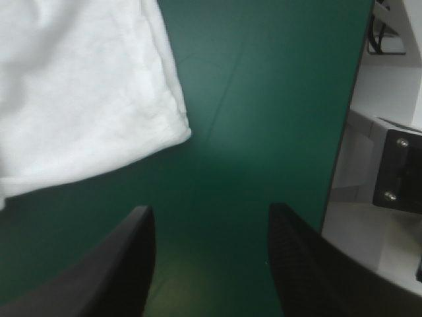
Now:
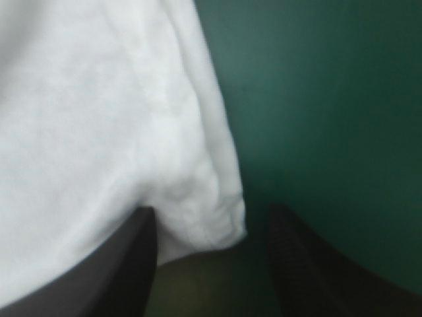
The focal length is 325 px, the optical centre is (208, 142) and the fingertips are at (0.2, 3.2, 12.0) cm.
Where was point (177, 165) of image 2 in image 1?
[151, 92]
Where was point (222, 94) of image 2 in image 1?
[174, 59]
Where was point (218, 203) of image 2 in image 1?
[176, 112]
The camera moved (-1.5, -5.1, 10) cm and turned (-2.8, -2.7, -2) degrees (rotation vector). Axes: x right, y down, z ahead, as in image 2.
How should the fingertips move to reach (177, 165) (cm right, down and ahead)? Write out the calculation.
Match in image 1: (151, 92)
Lens distortion: small
With the camera's turn undone = (151, 92) rotated by (2.8, 2.7, 2) degrees = (168, 74)
Disparity in y = 74 - 165 = -91 px
Pixels from centre = 74 - 142 = -68 px
Depth = (focal length × move down - pixels from centre × move ahead) / disparity = (325 × (-5.1) - (-68) × 10) / (-91) = (-1657.5 - (-680)) / (-91) = -977.5 / (-91) = 10.7 cm
Right of the camera = (x - centre x) × depth / focal length = (177 - 208) × 10.7 / 325 = -1.0 cm
Down from the camera = (y - centre y) × depth / focal length = (165 - 142) × 10.7 / 325 = 0.8 cm
Offset = (right, down, depth) - fingertips = (-1.0, 0.8, 10.7) - (0.2, 3.2, 12.0) = (-1.2, -2.4, -1.3) cm
Between the fingers? no
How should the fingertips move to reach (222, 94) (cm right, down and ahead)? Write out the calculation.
Match in image 1: (174, 59)
Lens distortion: small
With the camera's turn undone = (174, 59) rotated by (2.8, 2.7, 2) degrees = (192, 41)
Disparity in y = 41 - 94 = -53 px
Pixels from centre = 41 - 142 = -101 px
Depth = (focal length × move down - pixels from centre × move ahead) / disparity = (325 × (-5.1) - (-101) × 10) / (-53) = (-1657.5 - (-1010)) / (-53) = -647.5 / (-53) = 12.2 cm
Right of the camera = (x - centre x) × depth / focal length = (222 - 208) × 12.2 / 325 = 0.5 cm
Down from the camera = (y - centre y) × depth / focal length = (94 - 142) × 12.2 / 325 = -1.8 cm
Offset = (right, down, depth) - fingertips = (0.5, -1.8, 12.2) - (0.2, 3.2, 12.0) = (0.3, -5.0, 0.2) cm
Between the fingers? no
